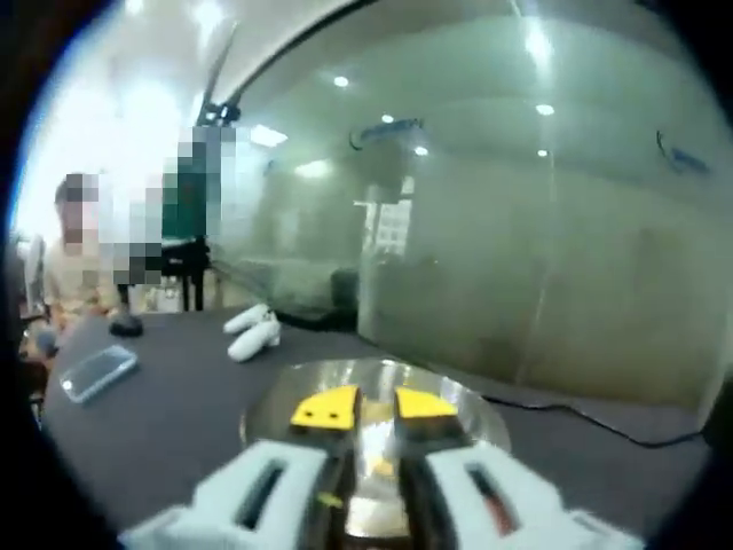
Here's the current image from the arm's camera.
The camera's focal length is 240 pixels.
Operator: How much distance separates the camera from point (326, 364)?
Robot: 22.9 cm
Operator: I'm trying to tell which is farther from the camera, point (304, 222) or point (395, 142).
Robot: Point (304, 222)
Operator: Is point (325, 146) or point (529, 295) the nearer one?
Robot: Point (529, 295)
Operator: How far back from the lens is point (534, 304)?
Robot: 37.2 cm
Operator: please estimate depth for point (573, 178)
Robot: 30.3 cm
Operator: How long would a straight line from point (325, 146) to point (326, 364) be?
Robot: 69.1 cm
